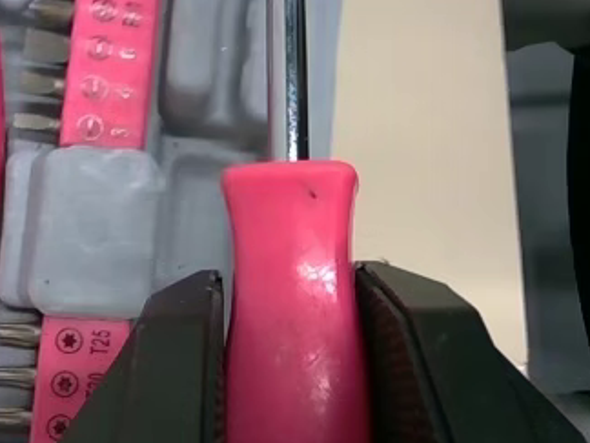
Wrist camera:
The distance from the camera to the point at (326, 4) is 146mm.
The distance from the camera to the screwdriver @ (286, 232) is 87mm.
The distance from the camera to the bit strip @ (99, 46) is 133mm.
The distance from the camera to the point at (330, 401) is 83mm.
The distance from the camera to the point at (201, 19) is 141mm.
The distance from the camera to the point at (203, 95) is 139mm.
